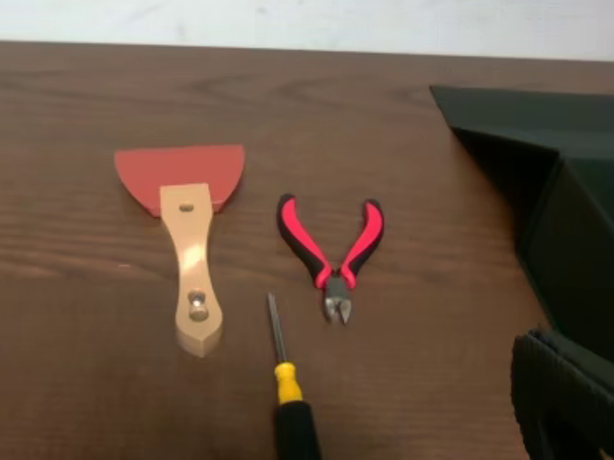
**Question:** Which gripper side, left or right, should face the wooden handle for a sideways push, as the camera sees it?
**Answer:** Left

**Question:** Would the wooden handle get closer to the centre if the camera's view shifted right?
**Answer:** No

